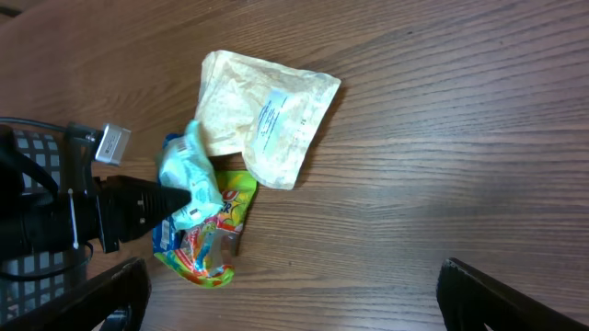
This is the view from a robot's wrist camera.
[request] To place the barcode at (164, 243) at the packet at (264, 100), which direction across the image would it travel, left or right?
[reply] right
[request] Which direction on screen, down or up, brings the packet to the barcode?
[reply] down
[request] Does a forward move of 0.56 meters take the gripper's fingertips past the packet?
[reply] Yes
